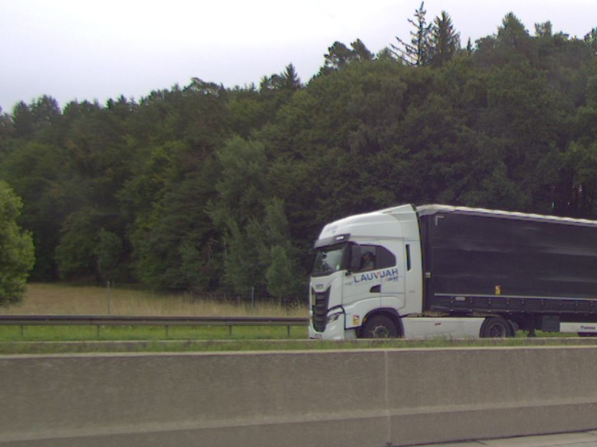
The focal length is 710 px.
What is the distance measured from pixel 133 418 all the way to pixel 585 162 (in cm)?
6167

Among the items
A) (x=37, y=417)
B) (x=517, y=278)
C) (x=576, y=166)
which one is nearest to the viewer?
(x=37, y=417)

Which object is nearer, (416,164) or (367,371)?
(367,371)

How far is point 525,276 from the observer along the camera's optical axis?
21298 millimetres

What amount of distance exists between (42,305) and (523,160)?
52466mm

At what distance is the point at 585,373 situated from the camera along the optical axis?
26.7ft

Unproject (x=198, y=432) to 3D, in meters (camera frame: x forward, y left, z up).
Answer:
(6.74, 0.91, -1.85)

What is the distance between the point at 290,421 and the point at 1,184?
29.9 meters

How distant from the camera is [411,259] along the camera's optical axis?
2040cm

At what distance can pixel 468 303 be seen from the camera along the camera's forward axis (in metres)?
20.4

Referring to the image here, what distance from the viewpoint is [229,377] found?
7.00 meters

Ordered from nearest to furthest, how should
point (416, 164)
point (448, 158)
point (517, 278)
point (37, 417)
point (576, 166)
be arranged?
point (37, 417) → point (517, 278) → point (576, 166) → point (416, 164) → point (448, 158)

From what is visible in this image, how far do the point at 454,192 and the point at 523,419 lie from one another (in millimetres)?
62937

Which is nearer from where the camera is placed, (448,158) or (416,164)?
(416,164)

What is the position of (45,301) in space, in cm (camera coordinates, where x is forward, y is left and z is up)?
(2742, 863, -271)

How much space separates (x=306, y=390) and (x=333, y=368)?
0.36m

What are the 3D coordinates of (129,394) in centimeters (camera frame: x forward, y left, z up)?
(665, 146, -146)

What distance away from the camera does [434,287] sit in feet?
66.3

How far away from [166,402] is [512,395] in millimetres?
3755

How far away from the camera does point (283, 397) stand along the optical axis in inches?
277

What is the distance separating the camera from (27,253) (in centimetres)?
3544

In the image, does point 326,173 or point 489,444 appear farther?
point 326,173

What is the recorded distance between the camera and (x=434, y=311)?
20422mm
